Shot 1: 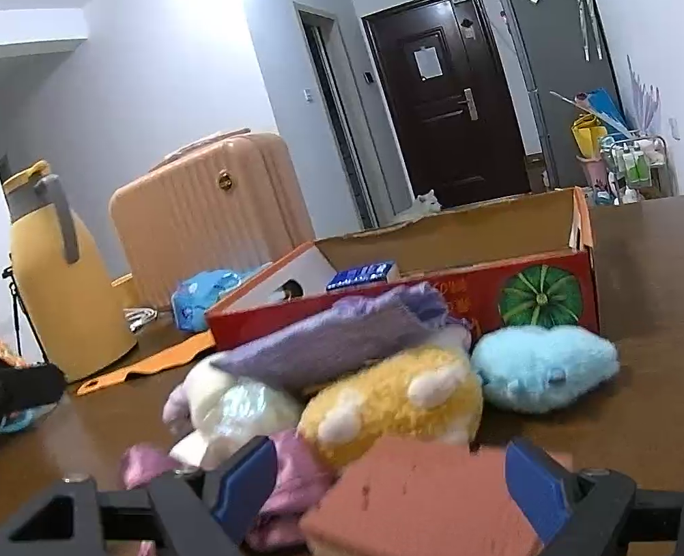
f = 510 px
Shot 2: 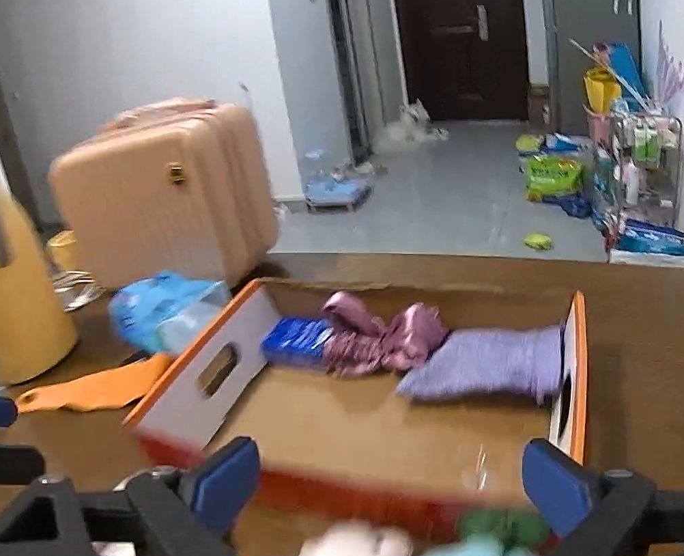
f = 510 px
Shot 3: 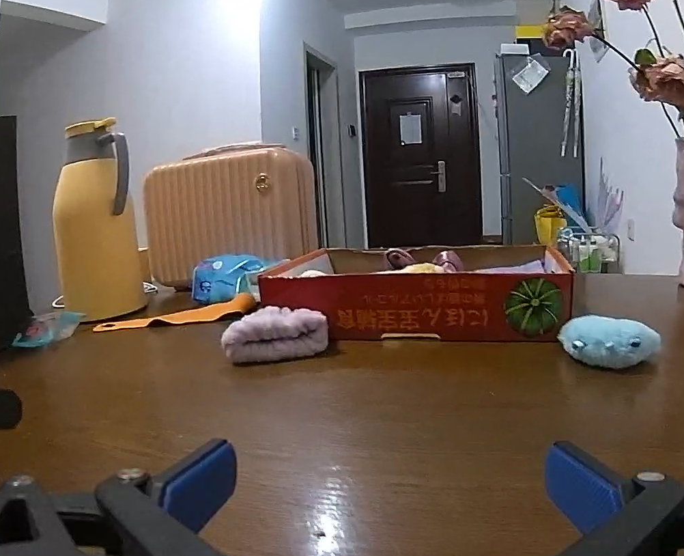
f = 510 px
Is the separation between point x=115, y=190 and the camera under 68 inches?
Yes

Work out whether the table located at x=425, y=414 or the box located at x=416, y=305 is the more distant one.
The box

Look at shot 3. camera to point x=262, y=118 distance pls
123.5 inches

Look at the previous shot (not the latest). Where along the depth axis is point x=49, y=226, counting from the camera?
158.7 inches

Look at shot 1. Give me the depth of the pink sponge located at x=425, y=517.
7.1 inches

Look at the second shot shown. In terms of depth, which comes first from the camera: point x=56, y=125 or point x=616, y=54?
Point x=616, y=54

